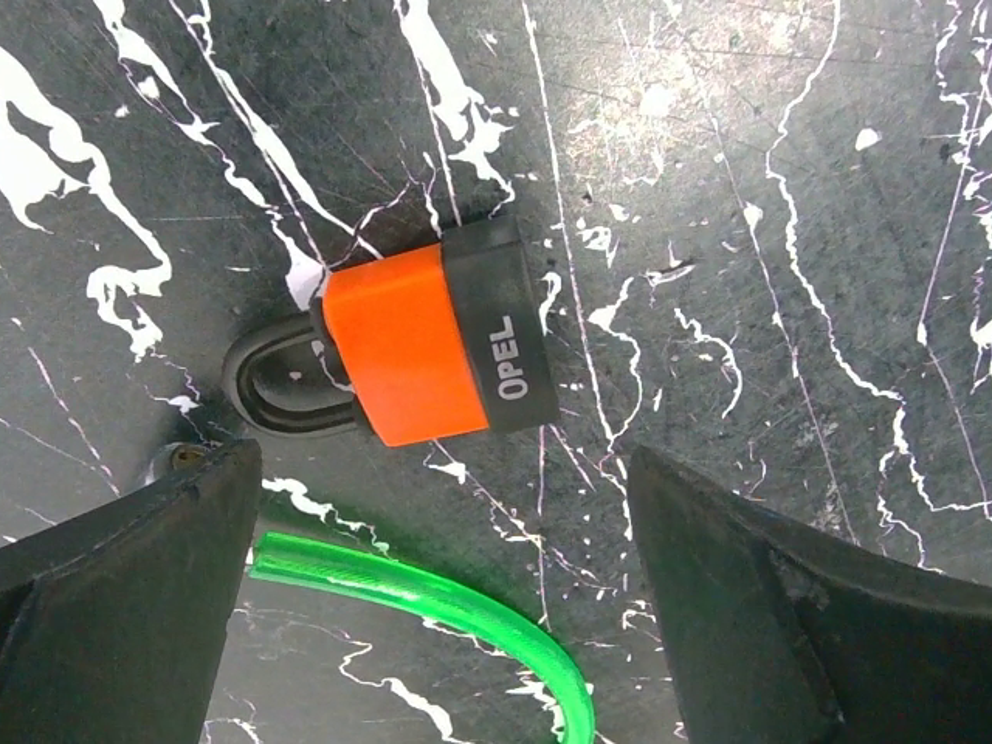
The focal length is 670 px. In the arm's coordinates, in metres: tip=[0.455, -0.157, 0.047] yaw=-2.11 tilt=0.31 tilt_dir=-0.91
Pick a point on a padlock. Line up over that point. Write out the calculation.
Padlock: at (423, 324)
Going straight down, the gripper lands at: (438, 446)
Gap right in the picture ≈ -0.003 m
Gap up in the picture ≈ 0.033 m
Picture right, in the arm's axes = (cos(yaw), sin(yaw)) = (cos(-2.11), sin(-2.11)) = (-0.513, -0.858)
Picture up, in the arm's axes = (-sin(yaw), cos(yaw)) = (0.858, -0.513)
Move = gap right * picture right + gap up * picture up = -0.003 * (-0.513, -0.858) + 0.033 * (0.858, -0.513) = (0.030, -0.014) m
New position = tip + move = (0.455, -0.157) + (0.030, -0.014) = (0.485, -0.171) m
Distance to move = sqrt(0.030^2 + (-0.014)^2) = 0.033 m
Lined up already (within 0.02 m)? 0.033 >= 0.02, so no
